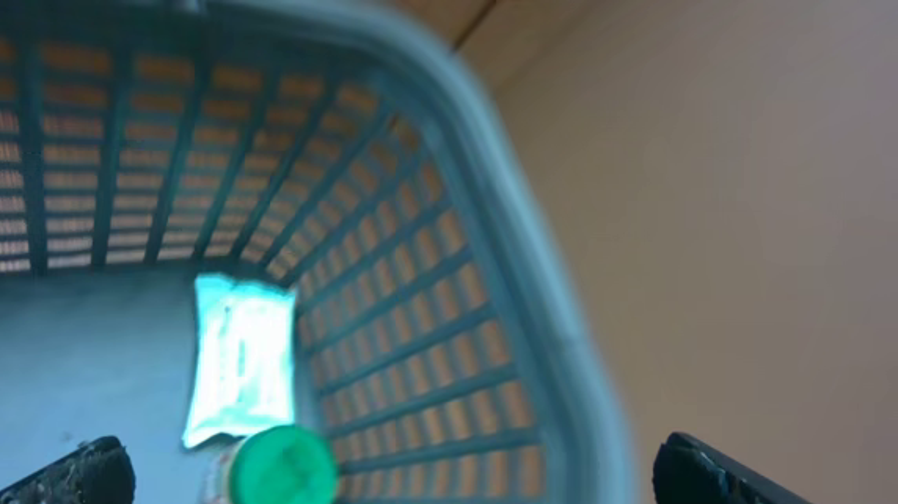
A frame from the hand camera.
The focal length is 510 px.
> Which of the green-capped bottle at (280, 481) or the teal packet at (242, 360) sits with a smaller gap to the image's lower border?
The green-capped bottle.
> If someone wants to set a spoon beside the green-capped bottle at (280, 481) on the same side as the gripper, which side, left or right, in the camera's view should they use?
Right.
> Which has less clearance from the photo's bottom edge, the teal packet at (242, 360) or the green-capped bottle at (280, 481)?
The green-capped bottle.
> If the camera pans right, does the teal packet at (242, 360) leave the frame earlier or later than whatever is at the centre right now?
Earlier.
